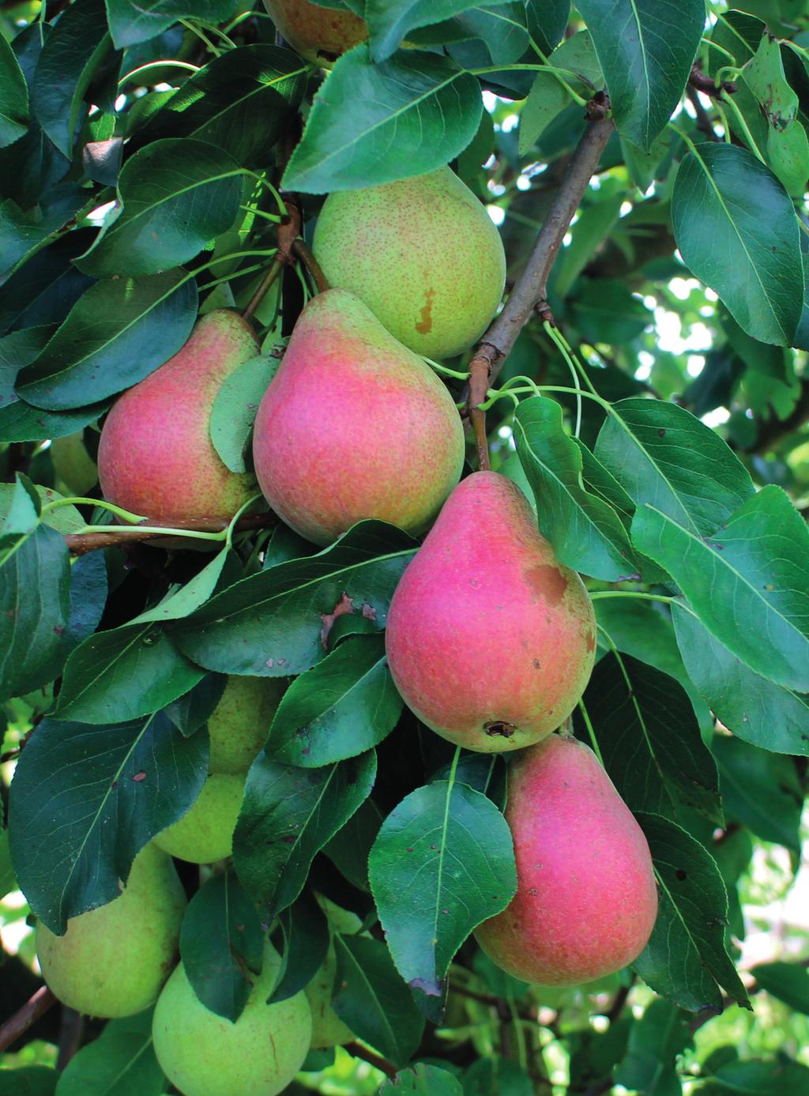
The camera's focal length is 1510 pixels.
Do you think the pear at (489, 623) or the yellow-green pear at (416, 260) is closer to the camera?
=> pear
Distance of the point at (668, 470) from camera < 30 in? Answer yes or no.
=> yes
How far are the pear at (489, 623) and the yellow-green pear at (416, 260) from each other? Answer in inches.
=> 6.3
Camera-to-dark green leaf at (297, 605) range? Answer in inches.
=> 20.2
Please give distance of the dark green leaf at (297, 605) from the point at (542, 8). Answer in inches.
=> 9.3
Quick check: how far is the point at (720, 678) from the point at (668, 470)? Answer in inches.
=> 3.2
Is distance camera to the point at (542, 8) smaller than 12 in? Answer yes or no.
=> no
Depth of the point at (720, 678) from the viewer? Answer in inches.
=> 20.8
